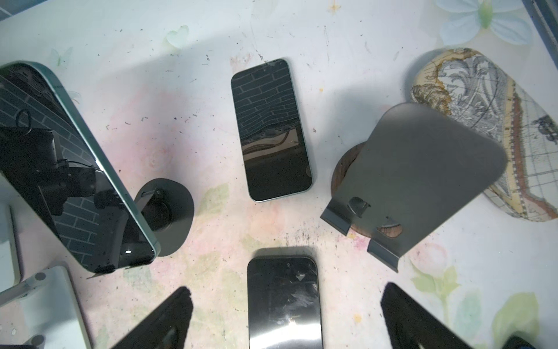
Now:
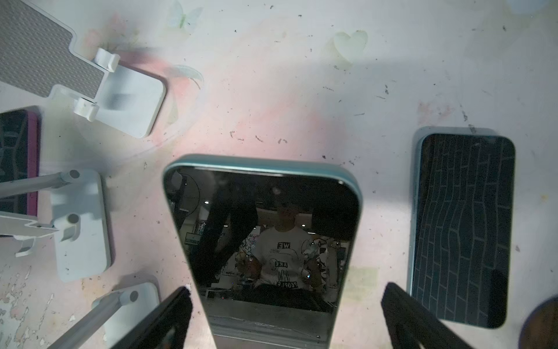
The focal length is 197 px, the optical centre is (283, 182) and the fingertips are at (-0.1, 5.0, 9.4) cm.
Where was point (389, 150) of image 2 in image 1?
[217, 97]
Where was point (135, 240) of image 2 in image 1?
[44, 239]
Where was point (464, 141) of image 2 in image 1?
[256, 70]
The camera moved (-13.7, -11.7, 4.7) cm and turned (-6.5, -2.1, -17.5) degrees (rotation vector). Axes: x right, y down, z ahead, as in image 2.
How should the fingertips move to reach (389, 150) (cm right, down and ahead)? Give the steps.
Match in image 1: (217, 97)
Lens distortion: small
With the camera's turn undone = (217, 97) rotated by (6.5, 2.1, 17.5) degrees = (254, 54)
Parallax in x = 254 - 389 = -135 px
Pixels from centre = 254 - 283 = -29 px
Depth = (focal length * move right - pixels from centre * move ahead) / parallax = (197 * (-13.7) - (-29) * 4.7) / (-135) = (-2698.9 - (-136.3)) / (-135) = -2562.6 / (-135) = 19.0 cm
Right of the camera ≈ 10.2 cm
Down from the camera ≈ -2.9 cm
Offset = (right, down, depth) - fingertips = (10.2, -2.9, 19.0) - (-0.1, 5.0, 9.4) = (10.3, -7.9, 9.6) cm
Would closing now pinch that exact spot? no
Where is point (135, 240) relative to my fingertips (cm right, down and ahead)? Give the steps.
Match in image 1: (44, 239)
Lens distortion: small
With the camera's turn undone = (44, 239) rotated by (6.5, 2.1, 17.5) degrees = (60, 145)
Parallax in y = 145 - 240 = -95 px
Pixels from centre = 145 - 182 = -37 px
Depth = (focal length * move down - pixels from centre * move ahead) / parallax = (197 * (-11.7) - (-37) * 4.7) / (-95) = (-2304.9 - (-173.9)) / (-95) = -2131 / (-95) = 22.4 cm
Right of the camera ≈ -17.0 cm
Down from the camera ≈ 6.1 cm
Offset = (right, down, depth) - fingertips = (-17.0, 6.1, 22.4) - (-0.1, 5.0, 9.4) = (-16.9, 1.1, 13.0) cm
Would closing now pinch that exact spot? no
